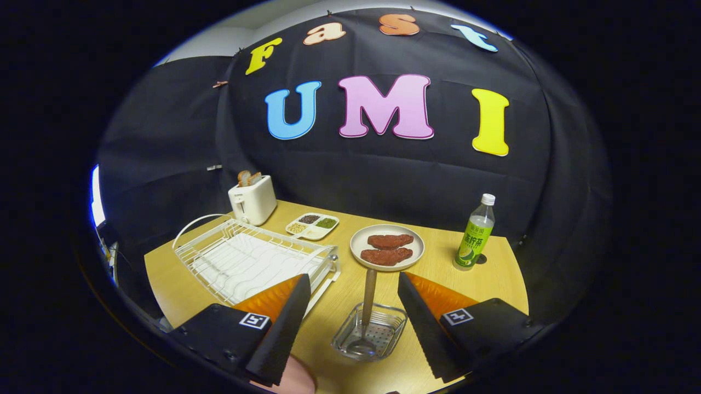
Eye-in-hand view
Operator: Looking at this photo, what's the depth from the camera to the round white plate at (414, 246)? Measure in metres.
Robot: 0.435
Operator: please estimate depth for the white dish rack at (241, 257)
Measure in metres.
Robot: 0.414
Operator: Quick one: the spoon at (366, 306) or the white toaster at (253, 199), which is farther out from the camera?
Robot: white toaster
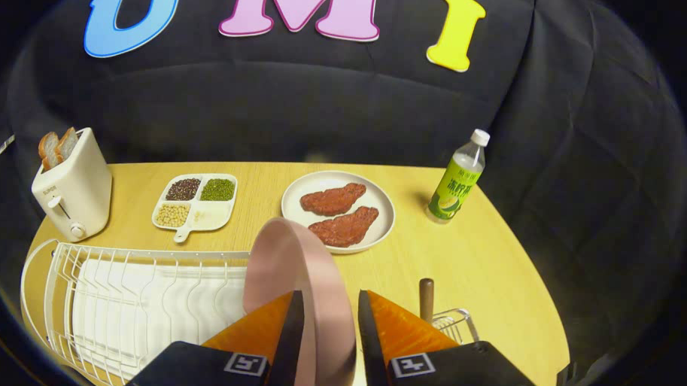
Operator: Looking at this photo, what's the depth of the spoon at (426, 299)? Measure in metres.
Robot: 0.185
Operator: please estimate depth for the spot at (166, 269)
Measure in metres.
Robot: 0.278
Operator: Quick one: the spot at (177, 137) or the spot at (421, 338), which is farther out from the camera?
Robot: spot at (177, 137)
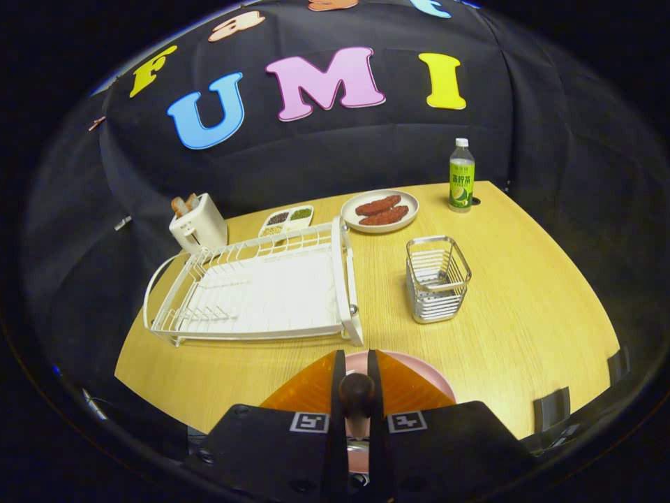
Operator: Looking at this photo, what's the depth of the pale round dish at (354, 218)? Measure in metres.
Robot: 0.562
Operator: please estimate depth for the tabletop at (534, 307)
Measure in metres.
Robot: 0.252
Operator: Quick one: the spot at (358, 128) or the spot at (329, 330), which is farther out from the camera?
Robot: spot at (358, 128)
